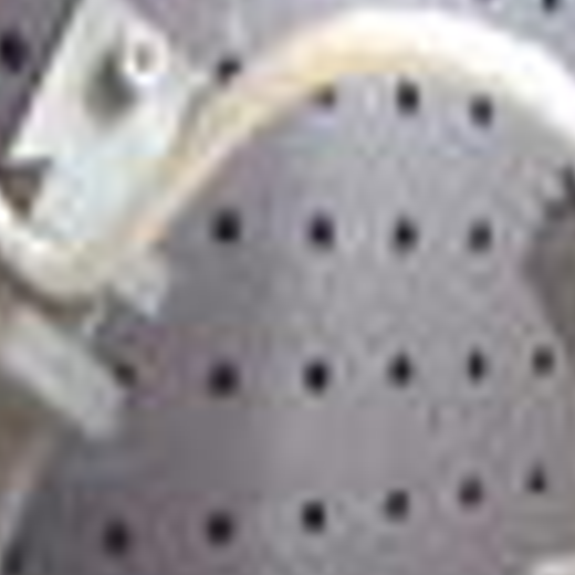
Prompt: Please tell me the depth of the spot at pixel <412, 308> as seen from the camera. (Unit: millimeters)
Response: The spot at pixel <412, 308> has a depth from the camera of 265 millimeters.

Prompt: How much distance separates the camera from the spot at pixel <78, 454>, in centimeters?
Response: The range from the camera to the spot at pixel <78, 454> is 21.9 centimeters.

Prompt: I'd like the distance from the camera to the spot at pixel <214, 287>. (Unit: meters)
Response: Along the camera's viewing axis, the spot at pixel <214, 287> is 0.235 meters out.

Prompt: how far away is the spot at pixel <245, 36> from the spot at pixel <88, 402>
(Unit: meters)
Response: Taking depth into account, the spot at pixel <88, 402> and the spot at pixel <245, 36> are 0.077 meters apart.

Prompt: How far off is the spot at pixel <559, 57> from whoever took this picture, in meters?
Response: Seen from the camera, the spot at pixel <559, 57> lies at a depth of 0.291 meters.

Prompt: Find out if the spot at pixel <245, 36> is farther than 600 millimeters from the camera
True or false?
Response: false

